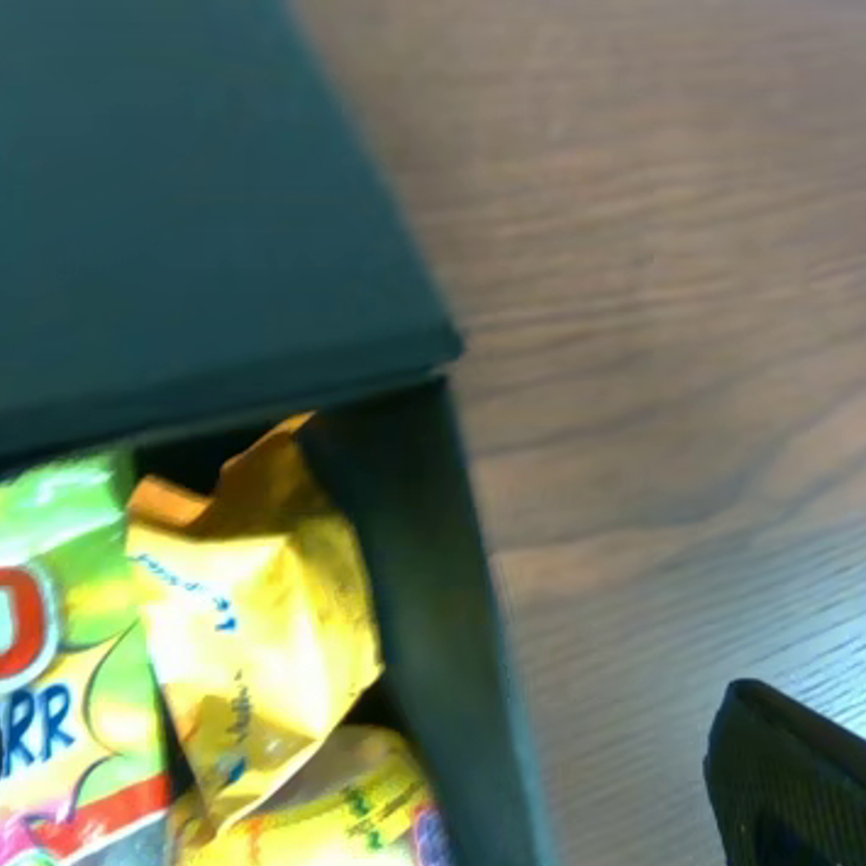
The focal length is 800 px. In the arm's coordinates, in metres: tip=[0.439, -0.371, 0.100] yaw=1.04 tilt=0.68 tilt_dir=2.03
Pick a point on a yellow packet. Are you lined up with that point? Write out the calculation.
Yellow packet: at (247, 557)
Where the gripper would land if it went straight down: (208, 644)
Offset right in the picture ≈ 0.005 m
Offset up in the picture ≈ 0.017 m
Picture right, in the arm's axes = (cos(yaw), sin(yaw)) = (cos(1.04), sin(1.04)) = (0.506, 0.862)
Picture up, in the arm's axes = (-sin(yaw), cos(yaw)) = (-0.862, 0.506)
Move = offset right * picture right + offset up * picture up = 0.005 * (0.506, 0.862) + 0.017 * (-0.862, 0.506) = (-0.012, 0.013) m
Goal = tip + move = (0.439, -0.371) + (-0.012, 0.013) = (0.427, -0.358) m
Length of the move = sqrt((-0.012)^2 + 0.013^2) = 0.018 m
Lined up (within 0.02 m)? 0.018 < 0.02, so yes
